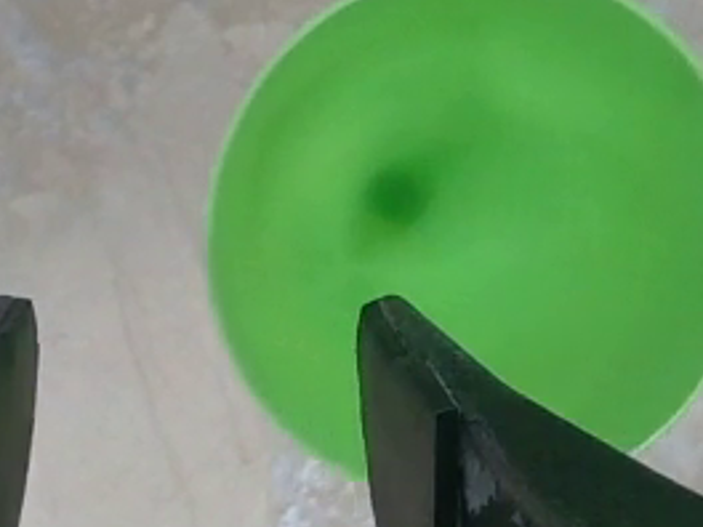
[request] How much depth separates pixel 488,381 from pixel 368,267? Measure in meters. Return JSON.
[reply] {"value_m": 0.163}
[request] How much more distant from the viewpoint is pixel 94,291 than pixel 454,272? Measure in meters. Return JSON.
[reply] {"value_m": 0.068}
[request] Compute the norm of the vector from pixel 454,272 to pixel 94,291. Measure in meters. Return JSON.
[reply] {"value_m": 0.121}
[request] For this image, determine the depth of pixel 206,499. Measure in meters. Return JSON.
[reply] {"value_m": 0.350}
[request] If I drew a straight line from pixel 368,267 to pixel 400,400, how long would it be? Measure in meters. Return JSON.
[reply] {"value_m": 0.159}
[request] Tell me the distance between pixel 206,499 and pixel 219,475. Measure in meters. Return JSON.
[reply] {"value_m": 0.008}
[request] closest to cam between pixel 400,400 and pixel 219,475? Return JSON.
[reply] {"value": "pixel 400,400"}
